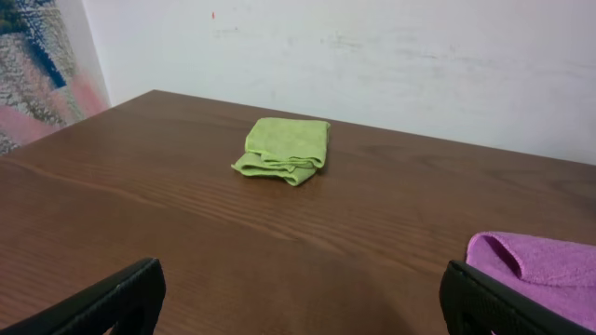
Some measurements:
From the camera's viewpoint, the farther of the spot at pixel (x=460, y=234) and the spot at pixel (x=539, y=261) is the spot at pixel (x=460, y=234).
The spot at pixel (x=240, y=180) lies at roughly forty-three centimetres from the camera.
From the camera's viewpoint, the farther of the spot at pixel (x=247, y=71) and the spot at pixel (x=245, y=255) is the spot at pixel (x=247, y=71).
The photo places the spot at pixel (x=89, y=247) at a depth of thirty-one centimetres.
